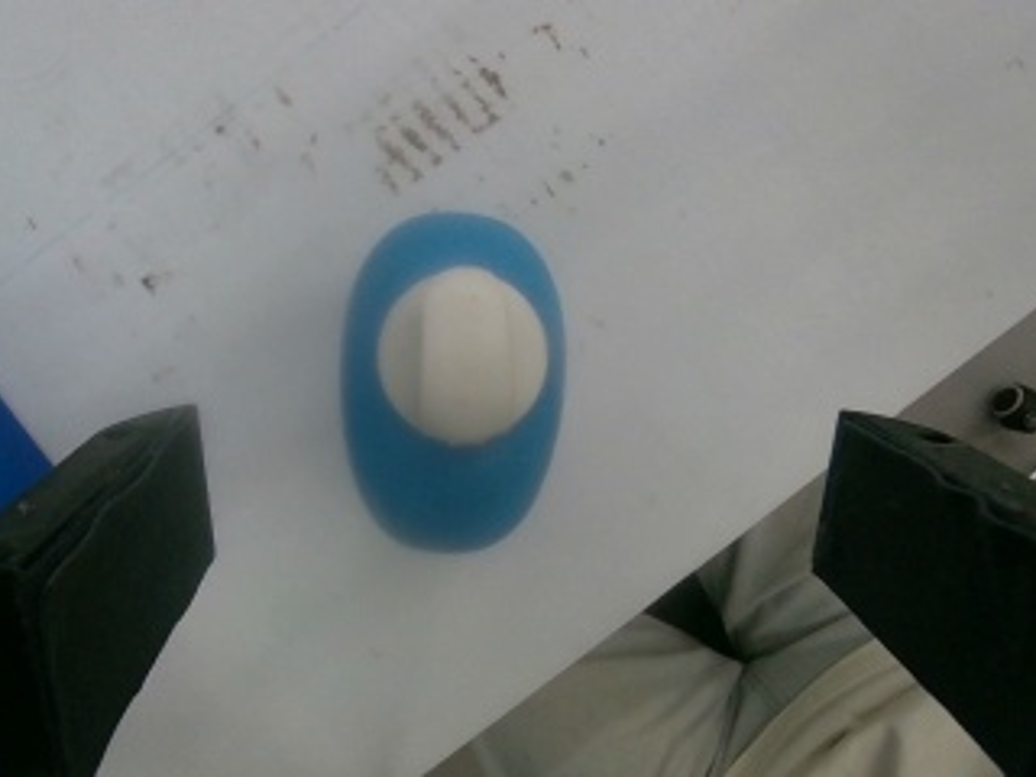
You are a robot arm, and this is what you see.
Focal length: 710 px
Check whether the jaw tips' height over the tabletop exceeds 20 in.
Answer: No
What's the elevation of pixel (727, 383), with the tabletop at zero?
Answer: About 0.0 in
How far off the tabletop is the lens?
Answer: About 12.7 in
